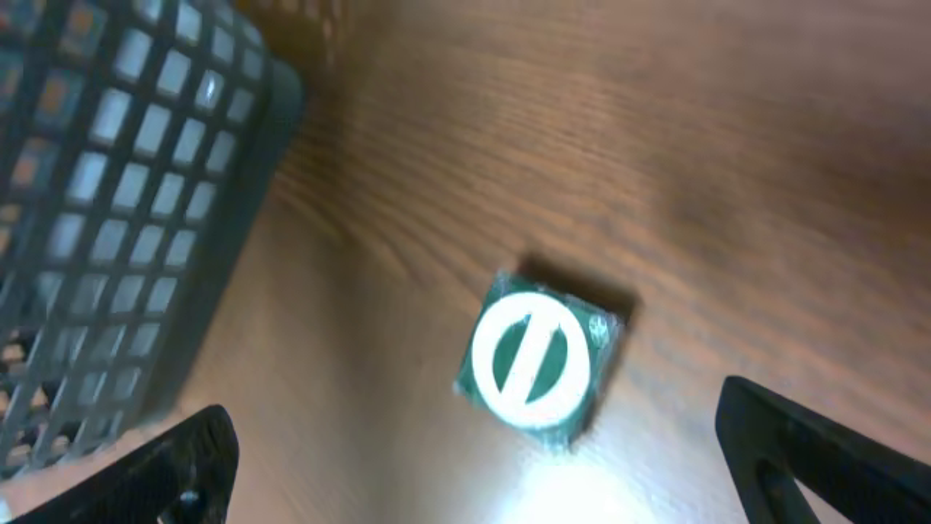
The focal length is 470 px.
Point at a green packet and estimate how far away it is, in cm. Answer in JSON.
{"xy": [544, 335], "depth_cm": 21.5}
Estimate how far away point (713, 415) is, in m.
0.199
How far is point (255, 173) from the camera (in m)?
0.341
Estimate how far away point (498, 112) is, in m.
0.273
